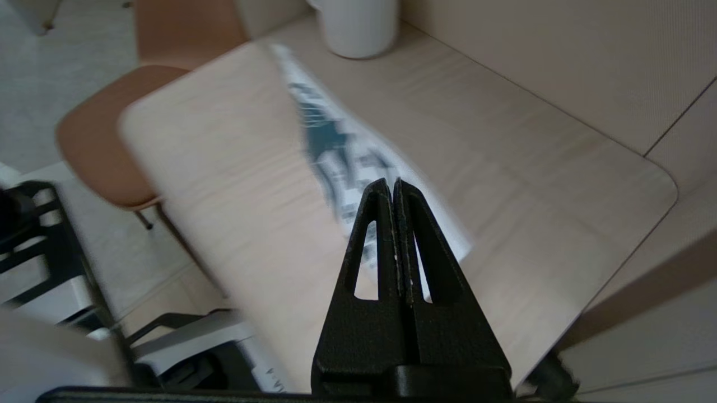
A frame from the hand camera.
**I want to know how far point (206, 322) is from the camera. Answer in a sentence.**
The camera sees point (206, 322) at a depth of 80.1 centimeters.

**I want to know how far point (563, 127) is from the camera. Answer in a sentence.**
The camera sees point (563, 127) at a depth of 34.4 centimeters.

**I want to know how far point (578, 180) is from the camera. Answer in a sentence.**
The camera sees point (578, 180) at a depth of 30.7 centimeters.

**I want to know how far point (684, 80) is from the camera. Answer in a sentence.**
The camera sees point (684, 80) at a depth of 26.1 centimeters.

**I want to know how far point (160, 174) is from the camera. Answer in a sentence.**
The camera sees point (160, 174) at a depth of 37.1 centimeters.

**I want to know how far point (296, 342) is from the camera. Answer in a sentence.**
The camera sees point (296, 342) at a depth of 25.5 centimeters.

